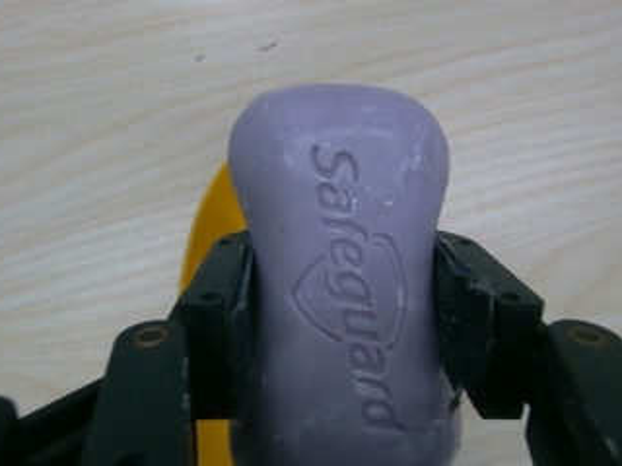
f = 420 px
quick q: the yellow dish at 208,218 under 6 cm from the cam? No.
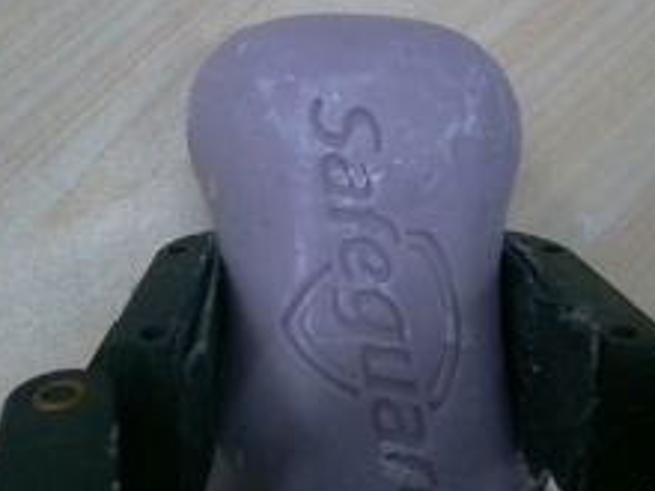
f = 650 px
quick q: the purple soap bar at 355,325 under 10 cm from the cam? Yes.
